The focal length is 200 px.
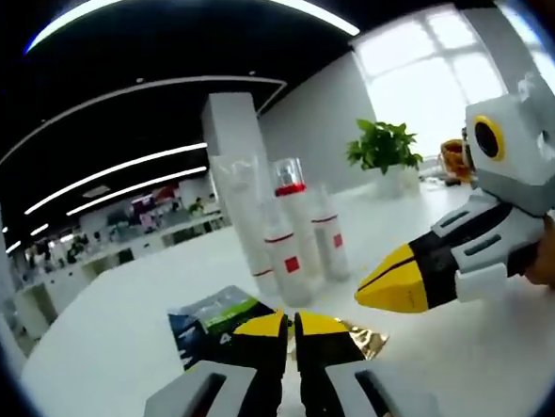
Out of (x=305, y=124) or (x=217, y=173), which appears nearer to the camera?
(x=217, y=173)

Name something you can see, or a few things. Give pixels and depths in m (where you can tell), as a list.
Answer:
- potted plant (382, 152): 0.761 m
- tall white tube (242, 210): 0.242 m
- gold foil sachet (362, 340): 0.126 m
- white table (106, 351)
- green sachet (210, 315): 0.215 m

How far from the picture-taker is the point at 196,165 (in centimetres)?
487.6

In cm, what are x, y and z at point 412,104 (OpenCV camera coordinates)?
(145.1, -117.3, 159.7)

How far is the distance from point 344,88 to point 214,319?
2.824 meters

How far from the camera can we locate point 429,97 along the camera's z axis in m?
1.394

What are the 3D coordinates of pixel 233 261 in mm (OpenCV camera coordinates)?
(-99, 117, 431)

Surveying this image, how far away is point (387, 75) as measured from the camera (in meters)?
1.687

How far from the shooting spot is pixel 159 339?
0.173 metres

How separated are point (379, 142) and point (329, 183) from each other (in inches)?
85.95

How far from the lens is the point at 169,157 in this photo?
4.519m

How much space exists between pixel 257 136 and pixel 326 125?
3.492ft

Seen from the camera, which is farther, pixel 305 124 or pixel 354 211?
pixel 305 124

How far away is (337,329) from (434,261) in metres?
0.067

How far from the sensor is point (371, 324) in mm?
142

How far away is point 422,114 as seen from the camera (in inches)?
60.61

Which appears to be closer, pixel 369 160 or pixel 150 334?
pixel 150 334

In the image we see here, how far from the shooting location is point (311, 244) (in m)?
0.261
